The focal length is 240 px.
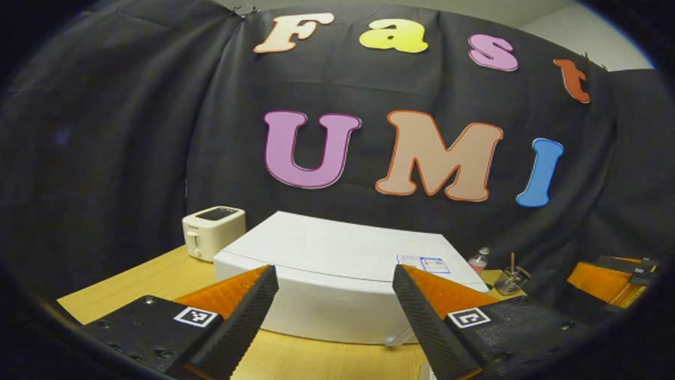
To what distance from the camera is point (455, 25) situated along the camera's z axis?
611 mm

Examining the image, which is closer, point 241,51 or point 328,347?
point 328,347

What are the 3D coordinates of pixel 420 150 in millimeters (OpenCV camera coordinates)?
(251, -134, 678)

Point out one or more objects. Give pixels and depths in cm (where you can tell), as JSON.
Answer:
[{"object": "yellow table", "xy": [119, 284]}, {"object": "microwave oven", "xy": [336, 288], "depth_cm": 29.9}, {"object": "toaster", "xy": [213, 231], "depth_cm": 59.7}]

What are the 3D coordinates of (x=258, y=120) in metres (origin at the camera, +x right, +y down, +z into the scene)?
(-0.277, -0.275, 0.772)

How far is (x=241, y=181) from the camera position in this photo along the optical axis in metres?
0.802

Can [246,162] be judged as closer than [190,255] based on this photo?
No

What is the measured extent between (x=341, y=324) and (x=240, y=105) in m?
0.826

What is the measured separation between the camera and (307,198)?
77.3 centimetres

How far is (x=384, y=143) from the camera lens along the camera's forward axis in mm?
703

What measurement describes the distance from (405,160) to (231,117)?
63.3 centimetres

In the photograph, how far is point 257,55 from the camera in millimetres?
744

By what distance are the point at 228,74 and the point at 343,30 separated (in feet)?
1.595

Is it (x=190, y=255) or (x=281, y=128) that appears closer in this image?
(x=190, y=255)

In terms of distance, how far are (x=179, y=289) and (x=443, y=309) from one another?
603 mm

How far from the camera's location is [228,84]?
765mm

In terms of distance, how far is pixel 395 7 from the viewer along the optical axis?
0.671m

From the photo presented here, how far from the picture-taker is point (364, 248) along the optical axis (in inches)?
17.12
